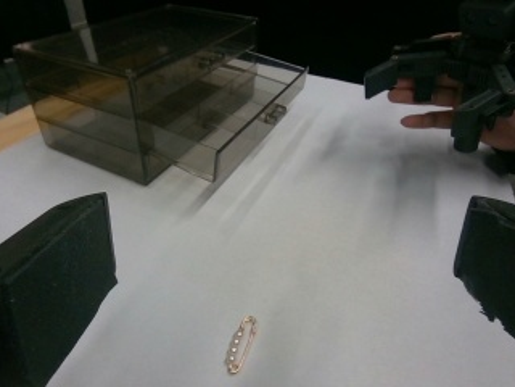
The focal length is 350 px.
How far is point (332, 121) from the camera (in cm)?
45.8
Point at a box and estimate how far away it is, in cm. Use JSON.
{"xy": [156, 94], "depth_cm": 29.9}
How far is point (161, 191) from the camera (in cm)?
32.9
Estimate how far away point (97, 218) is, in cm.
8.2
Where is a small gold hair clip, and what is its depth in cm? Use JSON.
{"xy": [247, 329], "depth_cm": 22.7}
